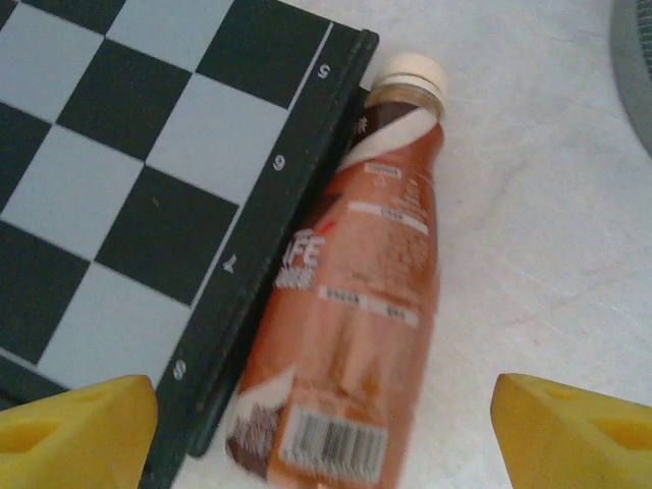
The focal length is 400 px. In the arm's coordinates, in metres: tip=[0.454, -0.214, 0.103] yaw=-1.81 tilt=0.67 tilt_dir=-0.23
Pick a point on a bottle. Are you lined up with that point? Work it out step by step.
Bottle: pixel (331, 381)
Going straight down, the gripper lands at: (324, 386)
Error right in the image ≈ 0.002 m
Error up in the image ≈ 0.001 m
Image right, in the arm's axes = (cos(yaw), sin(yaw)) = (cos(-1.81), sin(-1.81)) = (-0.237, -0.972)
Image up, in the arm's axes = (-sin(yaw), cos(yaw)) = (0.972, -0.237)
Move = error right * image right + error up * image up = 0.002 * (-0.237, -0.972) + 0.001 * (0.972, -0.237) = (0.000, -0.002) m
New position = tip + move = (0.454, -0.214) + (0.000, -0.002) = (0.454, -0.216) m
Distance to move = sqrt(0.000^2 + (-0.002)^2) = 0.002 m
Lined up (within 0.02 m)? 0.002 < 0.02, so yes
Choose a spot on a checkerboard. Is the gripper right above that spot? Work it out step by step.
Checkerboard: pixel (168, 126)
Going straight down, the gripper lands at: (324, 386)
Error right in the image ≈ -0.057 m
Error up in the image ≈ 0.090 m
Image right, in the arm's axes = (cos(yaw), sin(yaw)) = (cos(-1.81), sin(-1.81)) = (-0.237, -0.972)
Image up, in the arm's axes = (-sin(yaw), cos(yaw)) = (0.972, -0.237)
Move = error right * image right + error up * image up = -0.057 * (-0.237, -0.972) + 0.090 * (0.972, -0.237) = (0.101, 0.034) m
New position = tip + move = (0.454, -0.214) + (0.101, 0.034) = (0.555, -0.180) m
Distance to move = sqrt(0.101^2 + 0.034^2) = 0.107 m
Lined up (within 0.02 m)? 0.107 >= 0.02, so no
